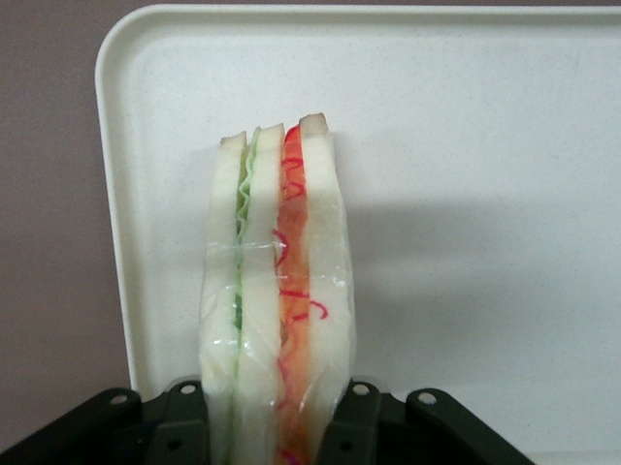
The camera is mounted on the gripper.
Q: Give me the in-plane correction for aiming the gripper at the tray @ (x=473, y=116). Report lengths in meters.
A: right: 0.093 and up: 0.108
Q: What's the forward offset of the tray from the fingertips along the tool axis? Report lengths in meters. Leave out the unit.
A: 0.044
